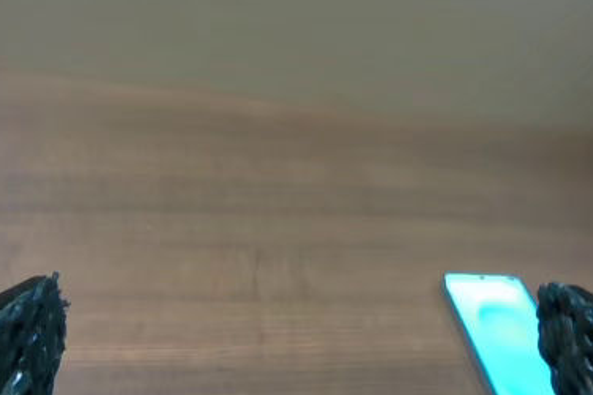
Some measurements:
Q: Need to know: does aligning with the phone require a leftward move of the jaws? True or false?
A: false
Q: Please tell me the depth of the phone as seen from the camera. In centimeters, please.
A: 38.9
